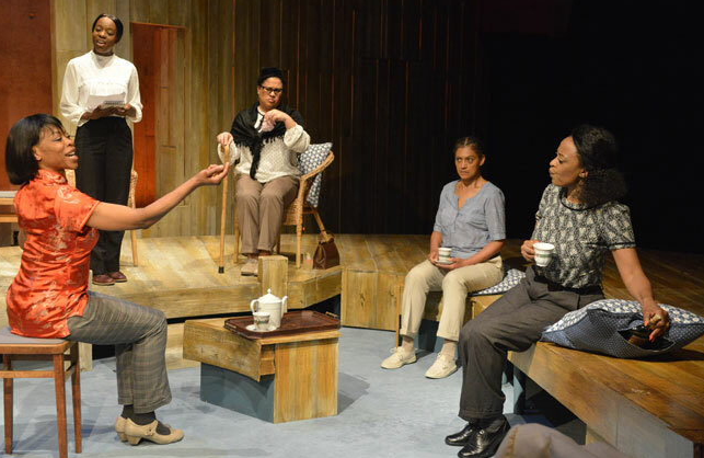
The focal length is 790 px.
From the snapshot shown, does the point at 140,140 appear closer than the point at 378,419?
No

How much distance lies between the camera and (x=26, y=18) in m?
5.86

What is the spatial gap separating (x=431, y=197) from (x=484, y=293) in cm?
315

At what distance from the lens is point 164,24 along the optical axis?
6335 mm

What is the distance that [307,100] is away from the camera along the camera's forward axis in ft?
23.1

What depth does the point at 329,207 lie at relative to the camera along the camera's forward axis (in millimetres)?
7236

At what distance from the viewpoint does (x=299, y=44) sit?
22.8 ft

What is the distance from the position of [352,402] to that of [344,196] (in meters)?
3.59

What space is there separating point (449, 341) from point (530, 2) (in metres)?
3.29

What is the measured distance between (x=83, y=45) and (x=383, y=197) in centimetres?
293

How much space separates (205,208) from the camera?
6.76m

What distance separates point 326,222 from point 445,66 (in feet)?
5.98

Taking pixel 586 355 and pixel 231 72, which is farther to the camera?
pixel 231 72

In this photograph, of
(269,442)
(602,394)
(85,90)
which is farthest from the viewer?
(85,90)

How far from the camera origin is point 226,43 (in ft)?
21.9

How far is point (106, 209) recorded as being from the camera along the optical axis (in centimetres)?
283

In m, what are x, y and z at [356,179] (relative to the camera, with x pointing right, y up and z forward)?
(0.04, 0.46, 7.27)

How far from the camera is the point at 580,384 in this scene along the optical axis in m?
2.91

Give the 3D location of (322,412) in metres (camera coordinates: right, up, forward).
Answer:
(-0.14, -0.84, 3.64)

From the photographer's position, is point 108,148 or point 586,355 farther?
point 108,148

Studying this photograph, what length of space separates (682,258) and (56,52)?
197 inches

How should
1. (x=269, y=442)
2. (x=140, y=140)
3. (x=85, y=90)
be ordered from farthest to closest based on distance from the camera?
(x=140, y=140) > (x=85, y=90) > (x=269, y=442)

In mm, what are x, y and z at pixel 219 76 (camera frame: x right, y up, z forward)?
(-1115, 1286, 6657)
